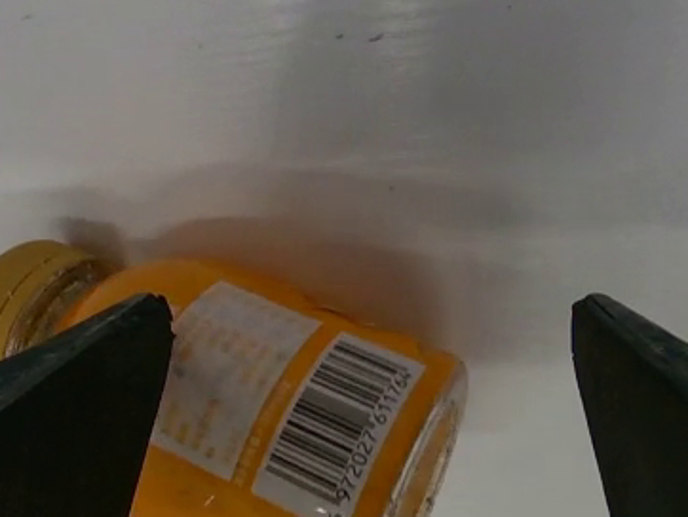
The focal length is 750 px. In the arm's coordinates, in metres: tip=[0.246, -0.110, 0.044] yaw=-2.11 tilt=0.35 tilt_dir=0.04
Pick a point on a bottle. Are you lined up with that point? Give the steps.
Bottle: pixel (287, 428)
Where the gripper would land: (396, 216)
Error right in the image: about -0.009 m
Error up in the image: about -0.010 m
Image right, in the arm's axes = (cos(yaw), sin(yaw)) = (cos(-2.11), sin(-2.11)) = (-0.513, -0.858)
Image up, in the arm's axes = (-sin(yaw), cos(yaw)) = (0.858, -0.513)
Move = error right * image right + error up * image up = -0.009 * (-0.513, -0.858) + (-0.010) * (0.858, -0.513) = (-0.004, 0.013) m
Target = tip + move = (0.246, -0.110) + (-0.004, 0.013) = (0.242, -0.097) m
Distance to move = sqrt((-0.004)^2 + 0.013^2) = 0.014 m
Lined up (within 0.02 m)? 0.014 < 0.02, so yes
